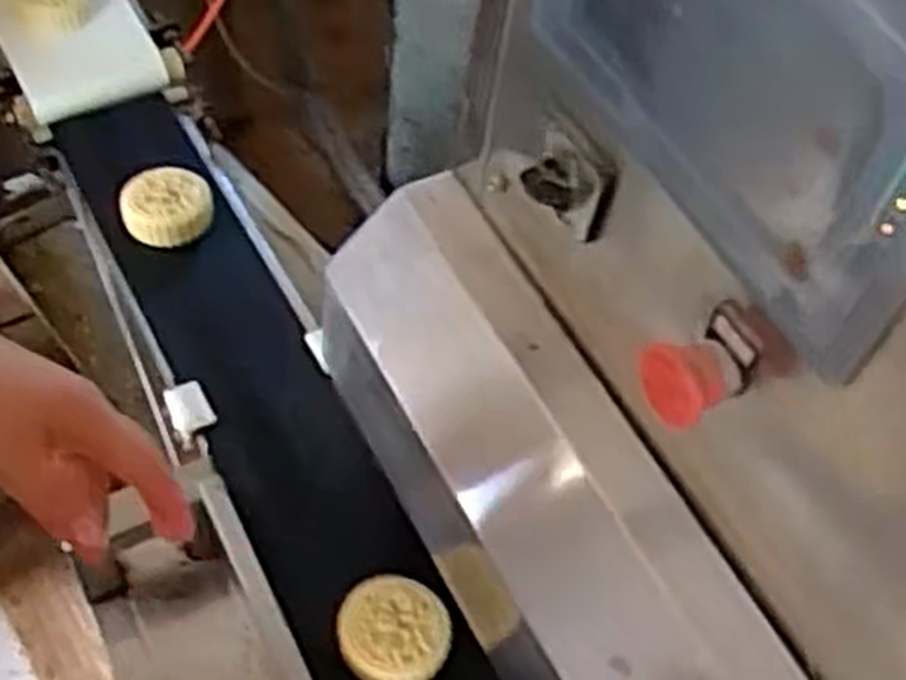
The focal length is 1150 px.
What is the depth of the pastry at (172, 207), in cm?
95.0
